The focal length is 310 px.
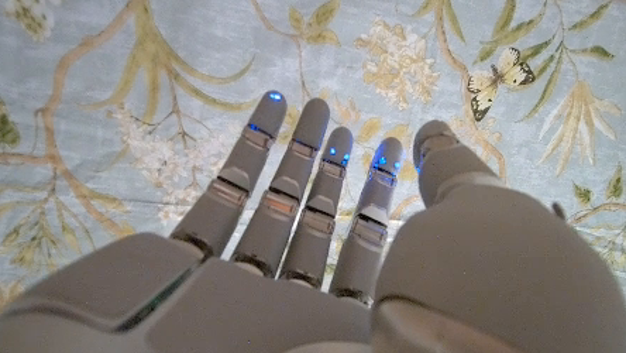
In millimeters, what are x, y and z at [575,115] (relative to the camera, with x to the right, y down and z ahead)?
(317, -67, 373)

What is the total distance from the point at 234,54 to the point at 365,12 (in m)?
0.134

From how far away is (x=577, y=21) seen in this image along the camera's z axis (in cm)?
35.7

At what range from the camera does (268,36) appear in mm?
313

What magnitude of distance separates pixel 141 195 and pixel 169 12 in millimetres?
160

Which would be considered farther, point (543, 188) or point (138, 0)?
point (543, 188)

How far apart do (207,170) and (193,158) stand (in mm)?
16

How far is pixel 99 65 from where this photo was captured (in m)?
0.298

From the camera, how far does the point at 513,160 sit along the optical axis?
14.55 inches

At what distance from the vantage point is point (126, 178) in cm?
31.3

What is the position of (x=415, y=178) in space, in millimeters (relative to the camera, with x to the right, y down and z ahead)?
(117, 3, 355)

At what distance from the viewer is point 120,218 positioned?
1.041ft

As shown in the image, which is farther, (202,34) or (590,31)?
(590,31)

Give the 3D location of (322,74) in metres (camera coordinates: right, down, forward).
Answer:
(0.010, -0.093, 0.324)

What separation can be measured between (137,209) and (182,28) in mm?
165

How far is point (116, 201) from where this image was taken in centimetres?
31.5

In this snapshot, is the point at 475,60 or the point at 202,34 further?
the point at 475,60

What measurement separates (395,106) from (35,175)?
35.5 cm

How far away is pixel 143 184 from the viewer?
1.036 ft

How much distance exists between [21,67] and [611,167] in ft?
2.126

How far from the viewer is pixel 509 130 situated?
363mm
